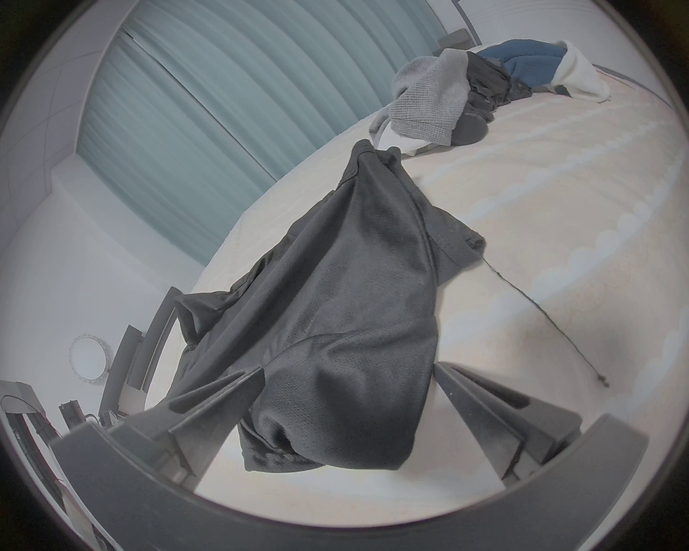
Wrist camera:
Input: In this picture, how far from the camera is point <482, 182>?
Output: Depth: 130 mm.
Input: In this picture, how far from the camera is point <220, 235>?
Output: Depth: 1779 mm.
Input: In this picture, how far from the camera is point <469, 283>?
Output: Depth: 98 mm.
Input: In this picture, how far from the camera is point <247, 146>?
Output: Depth: 1157 mm.
